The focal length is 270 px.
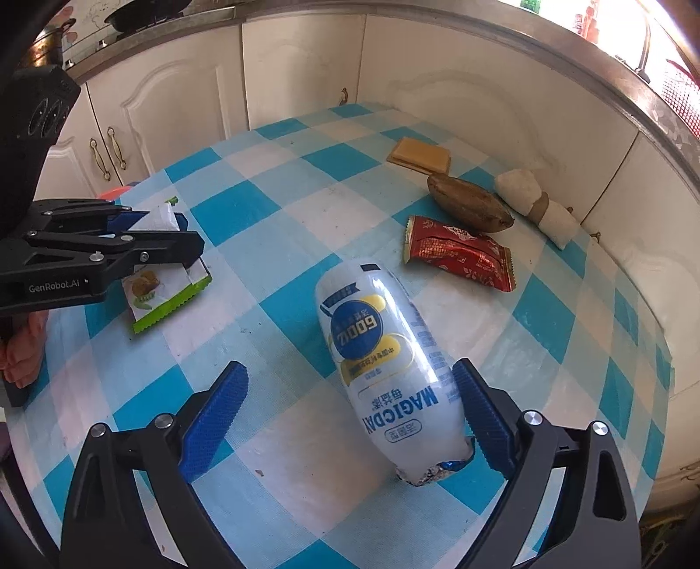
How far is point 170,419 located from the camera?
63 millimetres

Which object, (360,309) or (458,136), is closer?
(360,309)

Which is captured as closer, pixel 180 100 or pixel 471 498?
pixel 471 498

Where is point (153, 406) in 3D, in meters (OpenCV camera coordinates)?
(-0.102, 0.060, 0.102)

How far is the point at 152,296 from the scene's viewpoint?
0.122 m

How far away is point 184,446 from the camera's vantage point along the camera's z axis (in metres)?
0.057

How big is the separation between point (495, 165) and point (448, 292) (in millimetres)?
234

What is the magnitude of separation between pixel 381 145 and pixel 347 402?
10.09 inches

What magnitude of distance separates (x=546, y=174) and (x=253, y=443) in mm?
390

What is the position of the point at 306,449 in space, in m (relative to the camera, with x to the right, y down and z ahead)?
(-0.021, 0.071, 0.105)

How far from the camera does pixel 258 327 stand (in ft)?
0.445

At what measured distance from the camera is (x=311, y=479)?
0.319ft

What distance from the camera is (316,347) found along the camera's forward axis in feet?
0.437

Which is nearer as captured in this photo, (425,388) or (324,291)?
(425,388)

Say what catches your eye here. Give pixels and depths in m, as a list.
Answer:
- red wrapper (457, 252): 0.158 m
- bottle (385, 363): 0.091 m

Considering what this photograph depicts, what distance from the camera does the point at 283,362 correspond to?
127 millimetres

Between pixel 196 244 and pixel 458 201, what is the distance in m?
0.179

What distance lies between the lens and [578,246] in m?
0.219
